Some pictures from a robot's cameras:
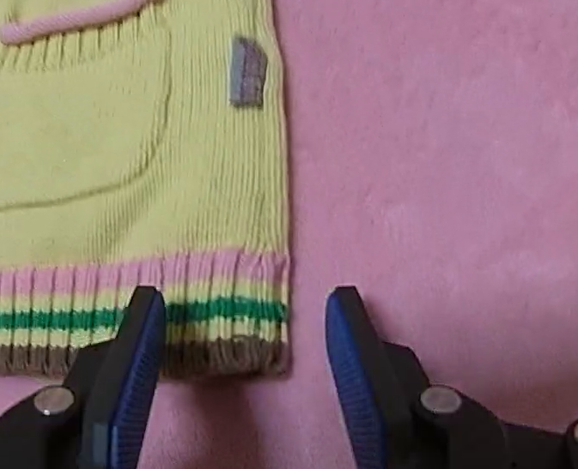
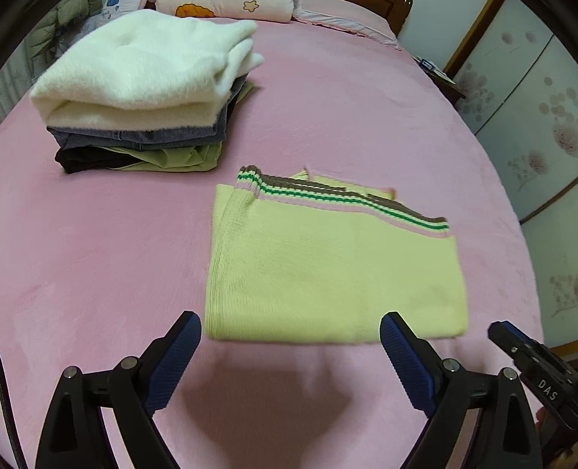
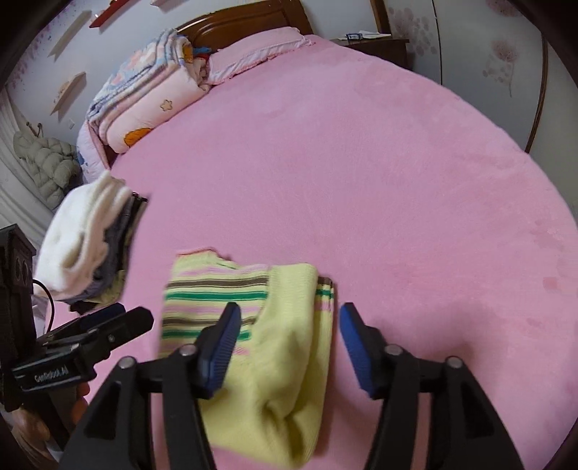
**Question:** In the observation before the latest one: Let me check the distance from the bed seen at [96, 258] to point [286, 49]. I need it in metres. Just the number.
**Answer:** 0.650

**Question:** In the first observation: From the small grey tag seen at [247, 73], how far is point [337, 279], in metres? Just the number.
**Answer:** 0.066

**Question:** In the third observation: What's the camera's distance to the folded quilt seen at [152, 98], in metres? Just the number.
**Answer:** 0.699

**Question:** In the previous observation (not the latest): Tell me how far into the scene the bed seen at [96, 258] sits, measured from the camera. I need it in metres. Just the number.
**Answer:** 0.178

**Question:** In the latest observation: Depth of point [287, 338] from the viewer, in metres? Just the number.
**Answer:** 0.150

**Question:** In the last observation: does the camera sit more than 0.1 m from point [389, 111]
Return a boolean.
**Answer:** true

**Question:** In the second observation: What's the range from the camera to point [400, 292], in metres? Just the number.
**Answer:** 0.231

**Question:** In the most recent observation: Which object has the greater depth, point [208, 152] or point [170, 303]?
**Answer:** point [208, 152]

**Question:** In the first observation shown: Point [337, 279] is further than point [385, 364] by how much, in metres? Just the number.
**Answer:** 0.052

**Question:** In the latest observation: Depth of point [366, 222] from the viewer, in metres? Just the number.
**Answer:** 0.220

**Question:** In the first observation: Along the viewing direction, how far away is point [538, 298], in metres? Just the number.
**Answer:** 0.129

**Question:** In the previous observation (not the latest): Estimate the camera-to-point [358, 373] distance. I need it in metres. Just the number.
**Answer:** 0.183

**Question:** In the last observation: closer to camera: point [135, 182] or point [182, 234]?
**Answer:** point [182, 234]

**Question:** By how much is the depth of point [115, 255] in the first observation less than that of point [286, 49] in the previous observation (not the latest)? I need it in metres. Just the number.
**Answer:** 0.361

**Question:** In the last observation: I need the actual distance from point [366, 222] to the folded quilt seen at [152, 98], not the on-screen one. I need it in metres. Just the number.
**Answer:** 1.094

